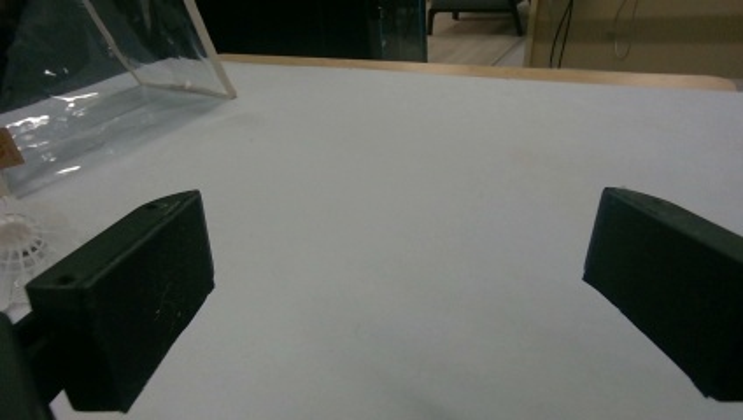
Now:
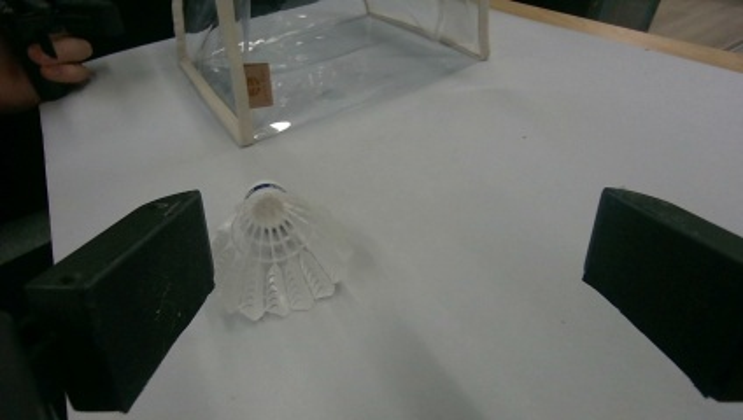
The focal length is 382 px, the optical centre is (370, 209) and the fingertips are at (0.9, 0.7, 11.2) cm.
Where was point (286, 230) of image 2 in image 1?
[39, 248]
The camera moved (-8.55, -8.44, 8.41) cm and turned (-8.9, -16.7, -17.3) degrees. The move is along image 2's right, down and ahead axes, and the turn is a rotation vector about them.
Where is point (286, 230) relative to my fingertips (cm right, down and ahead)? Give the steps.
Same point in image 1: (39, 248)
Lens distortion: small
Corrected for the turn = (39, 248) rotated by (8.9, 16.7, 17.3) degrees = (205, 118)
Disparity in y = 118 − 230 = -112 px
Pixels from centre = 118 − 209 = -91 px
Depth = (focal length × move down − pixels from centre × move ahead) ÷ disparity = (382 × (-8.44) − (-91) × 8.41) ÷ (-112) = (-3224.08 − (-765.31)) ÷ (-112) = -2458.77 ÷ (-112) = 22.0 cm
Right of the camera = (x − centre x) × depth ÷ focal length = (286 − 370) × 22.0 ÷ 382 = -4.8 cm
Down from the camera = (y − centre y) × depth ÷ focal length = (230 − 209) × 22.0 ÷ 382 = 1.2 cm
From the fingertips = (right, down, depth) − fingertips = (-4.8, 1.2, 22.0) − (0.9, 0.7, 11.2) = (-5.7, 0.5, 10.8) cm
Would the fingertips close on that exact spot? no
